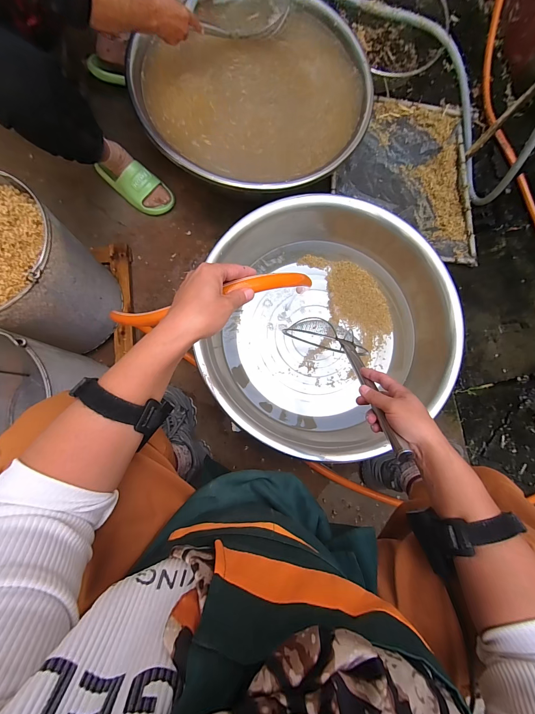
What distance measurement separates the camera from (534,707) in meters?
0.203

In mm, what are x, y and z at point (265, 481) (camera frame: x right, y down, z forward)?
(-2, 233, 518)

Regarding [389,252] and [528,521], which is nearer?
[528,521]

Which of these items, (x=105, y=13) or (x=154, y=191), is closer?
(x=105, y=13)

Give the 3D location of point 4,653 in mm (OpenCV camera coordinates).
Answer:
(-144, 164, 155)

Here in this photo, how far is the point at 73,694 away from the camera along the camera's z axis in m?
0.140

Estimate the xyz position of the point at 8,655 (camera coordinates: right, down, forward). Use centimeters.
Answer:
(-14.2, 16.5, 15.5)

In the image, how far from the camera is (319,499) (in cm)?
78.3

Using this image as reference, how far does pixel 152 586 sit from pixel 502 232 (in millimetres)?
1343

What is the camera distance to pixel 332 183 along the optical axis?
966 mm

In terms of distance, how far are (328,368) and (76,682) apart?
0.758 m

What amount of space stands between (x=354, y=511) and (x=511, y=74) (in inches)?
64.07

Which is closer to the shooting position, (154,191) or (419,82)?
(154,191)

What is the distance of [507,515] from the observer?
29.8 cm

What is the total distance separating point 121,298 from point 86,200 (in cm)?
36.6

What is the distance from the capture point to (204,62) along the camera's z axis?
820 millimetres

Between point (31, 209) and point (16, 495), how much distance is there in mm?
563

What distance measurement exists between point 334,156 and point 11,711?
39.55 inches

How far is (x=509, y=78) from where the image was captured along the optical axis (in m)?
1.060

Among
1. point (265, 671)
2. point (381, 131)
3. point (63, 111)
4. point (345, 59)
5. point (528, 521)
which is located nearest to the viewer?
point (265, 671)

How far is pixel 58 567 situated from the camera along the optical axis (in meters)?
0.214

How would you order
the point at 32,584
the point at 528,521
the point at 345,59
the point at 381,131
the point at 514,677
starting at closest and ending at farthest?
the point at 32,584 → the point at 514,677 → the point at 528,521 → the point at 345,59 → the point at 381,131

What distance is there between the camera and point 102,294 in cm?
72.1
